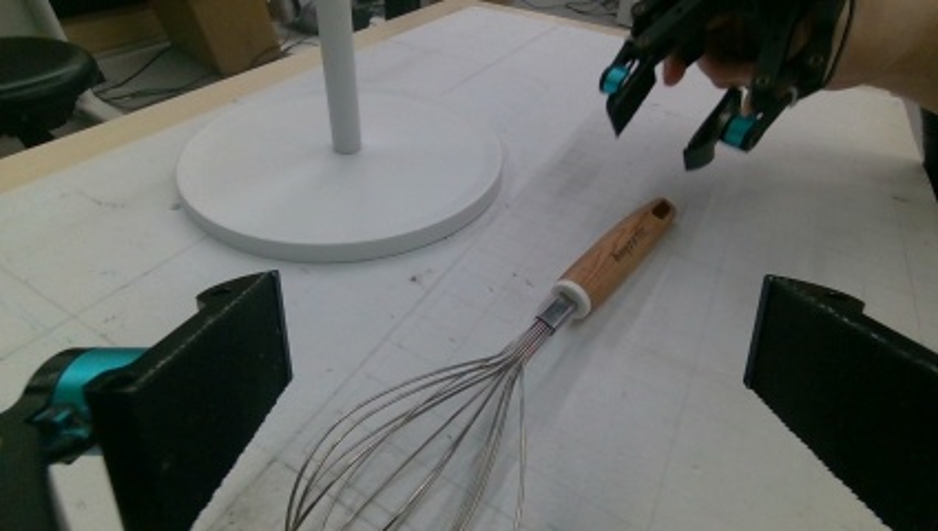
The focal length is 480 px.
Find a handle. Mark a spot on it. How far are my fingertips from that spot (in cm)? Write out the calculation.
Where the fingertips would meet: at (512, 292), depth ≈ 11.2 cm
Handle: at (611, 259), depth ≈ 23.1 cm
Forward = object depth - fingertip depth = 23.1 - 11.2 = 11.9 cm
Right of the fingertips ≈ 5.9 cm
Down from the fingertips ≈ -0.9 cm
Total distance = √(forward² + right² + down²) = √(11.9² + 5.9² + (-0.9)²) = 13.3 cm
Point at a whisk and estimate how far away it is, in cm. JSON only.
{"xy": [370, 476], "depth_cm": 16.5}
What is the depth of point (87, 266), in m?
0.236
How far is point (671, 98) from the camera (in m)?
0.450
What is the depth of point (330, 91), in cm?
29.0
